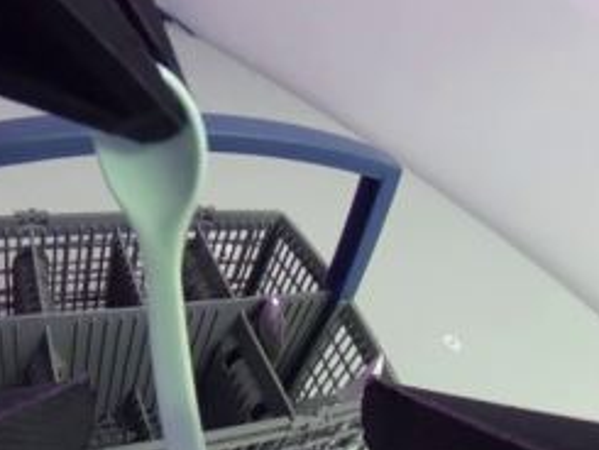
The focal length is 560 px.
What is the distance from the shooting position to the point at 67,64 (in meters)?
0.07

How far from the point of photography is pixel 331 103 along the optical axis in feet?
2.79

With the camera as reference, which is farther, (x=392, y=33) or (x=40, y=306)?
(x=392, y=33)

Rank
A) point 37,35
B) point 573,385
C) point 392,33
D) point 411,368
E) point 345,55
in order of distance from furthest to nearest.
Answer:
point 345,55 > point 392,33 > point 573,385 > point 411,368 > point 37,35

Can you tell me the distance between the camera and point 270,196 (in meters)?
0.60

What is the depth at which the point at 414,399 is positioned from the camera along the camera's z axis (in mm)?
88

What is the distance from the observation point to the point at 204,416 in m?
0.31

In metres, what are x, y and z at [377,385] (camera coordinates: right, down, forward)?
(0.015, 0.030, 0.103)

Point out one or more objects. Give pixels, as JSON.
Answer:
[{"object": "pale green utensil", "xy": [165, 302]}]

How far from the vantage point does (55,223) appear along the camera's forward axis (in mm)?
283

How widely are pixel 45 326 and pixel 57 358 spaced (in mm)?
20

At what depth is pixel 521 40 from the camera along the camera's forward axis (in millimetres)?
647

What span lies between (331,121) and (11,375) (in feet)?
2.21

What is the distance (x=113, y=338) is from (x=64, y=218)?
7.7cm

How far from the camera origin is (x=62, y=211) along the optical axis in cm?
46.9

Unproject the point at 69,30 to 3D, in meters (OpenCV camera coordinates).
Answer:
(-0.031, -0.027, 0.068)

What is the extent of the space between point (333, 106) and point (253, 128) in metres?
0.66

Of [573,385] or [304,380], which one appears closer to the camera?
[304,380]
